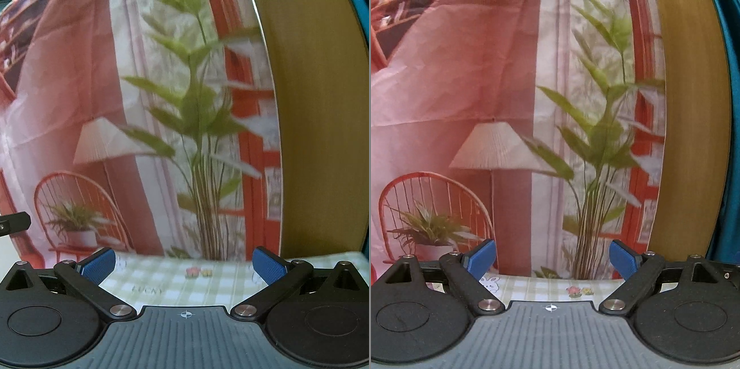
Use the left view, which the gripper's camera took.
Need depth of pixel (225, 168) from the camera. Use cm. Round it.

Its depth is about 55 centimeters.

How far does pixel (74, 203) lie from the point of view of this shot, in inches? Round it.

Approximately 27 inches.

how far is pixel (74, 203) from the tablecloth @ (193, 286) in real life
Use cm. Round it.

Approximately 50 centimeters.

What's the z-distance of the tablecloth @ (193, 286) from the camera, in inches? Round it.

It's 20 inches away.

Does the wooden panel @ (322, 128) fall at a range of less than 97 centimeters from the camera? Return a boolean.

True

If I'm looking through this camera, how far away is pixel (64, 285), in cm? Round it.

It's roughly 7 centimeters from the lens.

